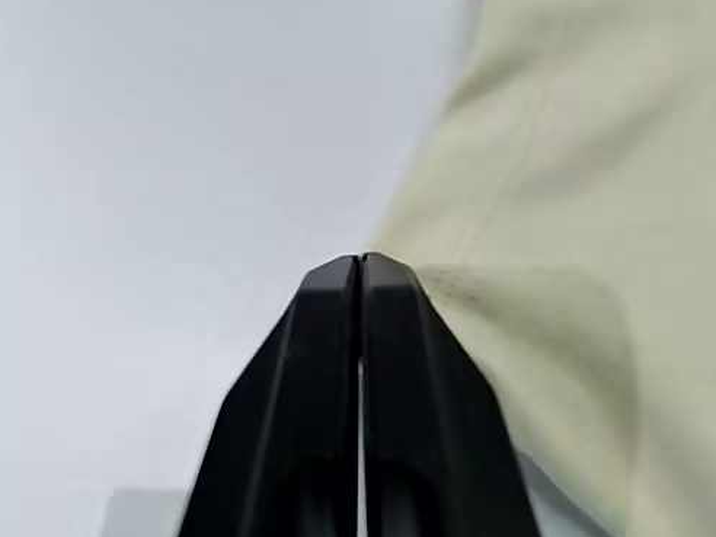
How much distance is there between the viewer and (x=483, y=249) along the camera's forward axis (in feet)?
0.346

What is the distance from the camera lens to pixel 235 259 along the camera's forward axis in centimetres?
12.6

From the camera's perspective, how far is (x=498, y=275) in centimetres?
10.2

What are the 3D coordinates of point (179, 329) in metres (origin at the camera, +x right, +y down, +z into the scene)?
(-0.047, 0.016, 0.121)

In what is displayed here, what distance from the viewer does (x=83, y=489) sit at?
109mm

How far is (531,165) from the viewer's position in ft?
0.378

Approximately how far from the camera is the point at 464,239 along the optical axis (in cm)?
10.8

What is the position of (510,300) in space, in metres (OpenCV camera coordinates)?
(0.036, 0.008, 0.101)

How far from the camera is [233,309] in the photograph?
0.398ft

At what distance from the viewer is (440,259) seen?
0.106 m

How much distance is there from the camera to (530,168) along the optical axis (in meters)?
0.115
